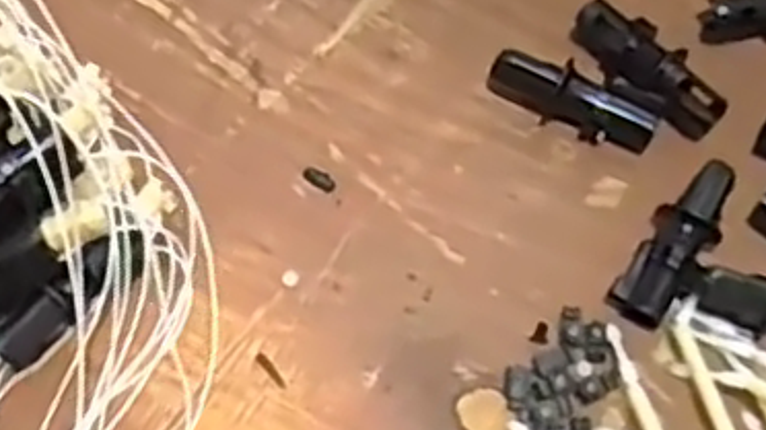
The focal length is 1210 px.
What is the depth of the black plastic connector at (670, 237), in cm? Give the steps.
Edges: (726, 162), (630, 322)
Physical size ≈ 6.9 cm
Size in the image = √((726 - 630)² + (322 - 162)²) = 187 px
Distance from the camera = focal length · physical size / size in the image = 1210 · 6.9 / 187 = 44.6 cm
